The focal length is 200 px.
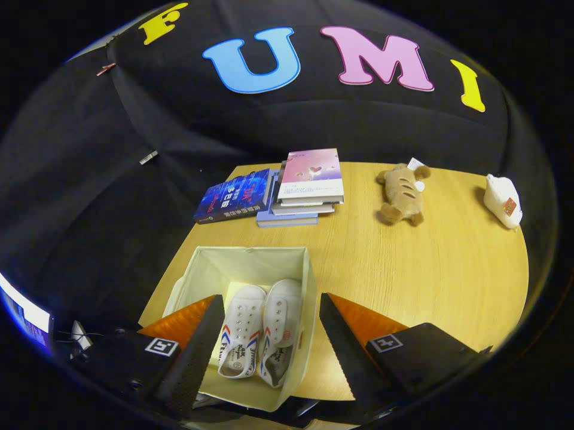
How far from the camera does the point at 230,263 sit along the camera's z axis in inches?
13.01

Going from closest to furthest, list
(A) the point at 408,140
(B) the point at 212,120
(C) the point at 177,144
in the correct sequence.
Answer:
(A) the point at 408,140 < (B) the point at 212,120 < (C) the point at 177,144

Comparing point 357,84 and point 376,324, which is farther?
point 357,84

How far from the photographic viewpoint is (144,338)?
57mm

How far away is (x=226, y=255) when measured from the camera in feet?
1.03

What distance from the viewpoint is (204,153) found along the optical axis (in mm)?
851

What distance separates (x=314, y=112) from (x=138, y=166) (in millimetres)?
857

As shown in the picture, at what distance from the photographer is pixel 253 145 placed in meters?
0.77

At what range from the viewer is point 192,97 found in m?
0.60

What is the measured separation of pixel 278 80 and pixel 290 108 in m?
0.13

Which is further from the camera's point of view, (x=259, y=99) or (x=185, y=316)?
(x=259, y=99)

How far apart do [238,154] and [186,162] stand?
0.31m

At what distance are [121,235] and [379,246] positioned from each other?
1.02 metres

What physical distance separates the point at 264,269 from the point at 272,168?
1.725 ft

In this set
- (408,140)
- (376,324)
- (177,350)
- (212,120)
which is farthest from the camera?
(212,120)

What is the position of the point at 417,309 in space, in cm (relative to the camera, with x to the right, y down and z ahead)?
(26.7, 20.9, 28.3)

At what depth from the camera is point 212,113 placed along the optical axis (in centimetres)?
66.2

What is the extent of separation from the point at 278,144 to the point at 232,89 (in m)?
0.32

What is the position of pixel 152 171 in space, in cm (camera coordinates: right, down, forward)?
(-68.7, -27.2, 82.2)

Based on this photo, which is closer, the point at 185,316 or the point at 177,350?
the point at 177,350

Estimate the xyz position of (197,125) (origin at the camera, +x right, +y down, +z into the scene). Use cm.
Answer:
(-38.8, -46.4, 71.9)

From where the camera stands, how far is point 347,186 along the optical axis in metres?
0.59

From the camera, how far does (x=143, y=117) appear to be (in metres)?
0.66
